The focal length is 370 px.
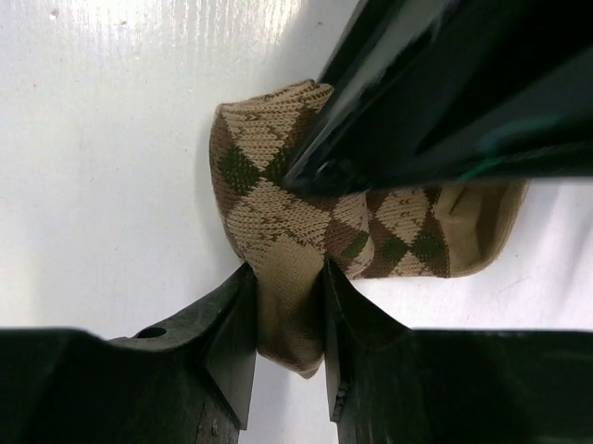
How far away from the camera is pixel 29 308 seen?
15.1 cm

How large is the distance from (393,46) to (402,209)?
0.093 m

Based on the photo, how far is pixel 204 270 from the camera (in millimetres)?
164

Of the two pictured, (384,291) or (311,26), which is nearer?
(311,26)

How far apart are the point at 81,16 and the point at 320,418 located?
0.221 meters

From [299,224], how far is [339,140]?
0.116 feet

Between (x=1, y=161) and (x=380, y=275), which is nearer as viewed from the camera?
(x=1, y=161)

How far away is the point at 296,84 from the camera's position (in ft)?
0.368

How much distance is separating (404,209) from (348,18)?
3.21 inches

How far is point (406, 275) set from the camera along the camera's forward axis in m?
0.170

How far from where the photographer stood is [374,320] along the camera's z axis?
0.083 metres

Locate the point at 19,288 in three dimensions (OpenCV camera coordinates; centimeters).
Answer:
(-11.7, 2.8, 14.8)

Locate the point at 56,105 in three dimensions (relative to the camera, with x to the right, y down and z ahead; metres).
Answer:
(-0.090, -0.042, 0.131)

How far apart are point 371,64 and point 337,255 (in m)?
0.069

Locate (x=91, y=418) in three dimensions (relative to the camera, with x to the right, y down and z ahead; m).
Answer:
(-0.022, 0.020, 0.037)

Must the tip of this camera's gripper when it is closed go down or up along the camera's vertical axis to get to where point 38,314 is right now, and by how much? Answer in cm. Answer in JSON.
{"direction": "down", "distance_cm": 2.2}

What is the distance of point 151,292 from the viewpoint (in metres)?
0.162

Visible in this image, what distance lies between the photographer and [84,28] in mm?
126

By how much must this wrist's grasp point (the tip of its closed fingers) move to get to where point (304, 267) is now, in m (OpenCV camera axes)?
(0.005, -0.002, -0.026)

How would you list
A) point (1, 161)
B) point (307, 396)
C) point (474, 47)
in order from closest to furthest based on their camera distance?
1. point (474, 47)
2. point (1, 161)
3. point (307, 396)

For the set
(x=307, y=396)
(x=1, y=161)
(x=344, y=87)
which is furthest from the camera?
(x=307, y=396)

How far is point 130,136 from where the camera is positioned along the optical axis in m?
0.140

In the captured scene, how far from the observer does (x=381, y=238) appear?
0.163 meters

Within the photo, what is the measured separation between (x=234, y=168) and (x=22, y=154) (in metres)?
0.086

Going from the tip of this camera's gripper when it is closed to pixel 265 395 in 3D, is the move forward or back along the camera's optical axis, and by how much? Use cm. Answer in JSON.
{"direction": "forward", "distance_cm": 4.5}

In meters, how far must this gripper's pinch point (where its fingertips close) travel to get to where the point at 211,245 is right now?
0.038

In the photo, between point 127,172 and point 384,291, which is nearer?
point 127,172
